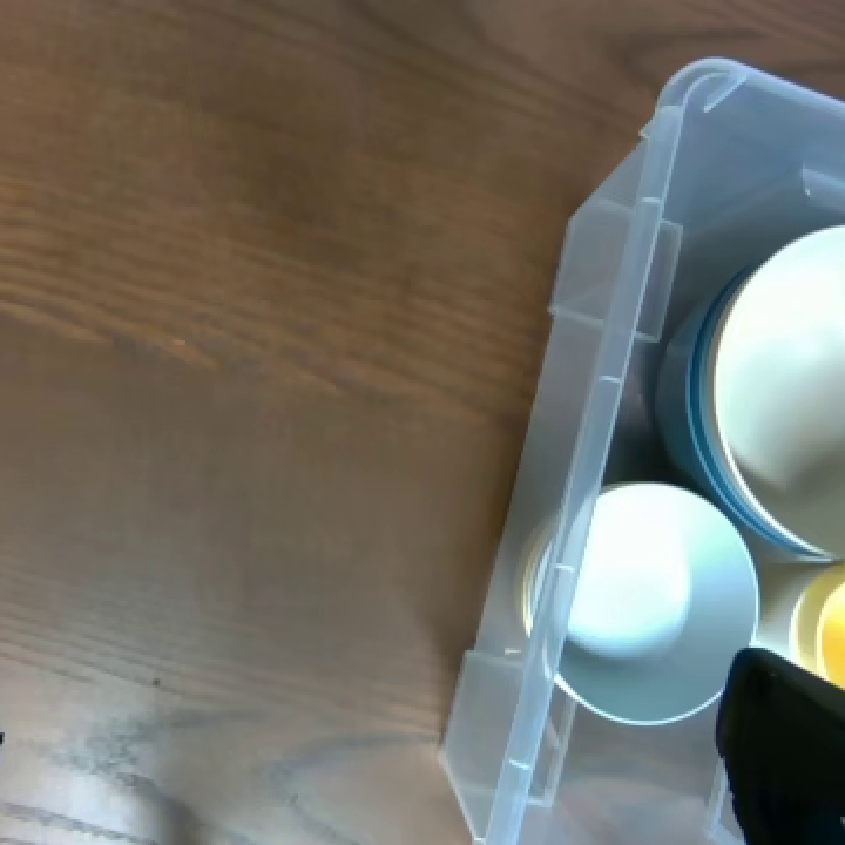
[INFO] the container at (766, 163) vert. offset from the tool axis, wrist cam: up 2 cm
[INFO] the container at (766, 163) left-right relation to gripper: right
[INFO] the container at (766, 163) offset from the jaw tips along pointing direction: 34 cm
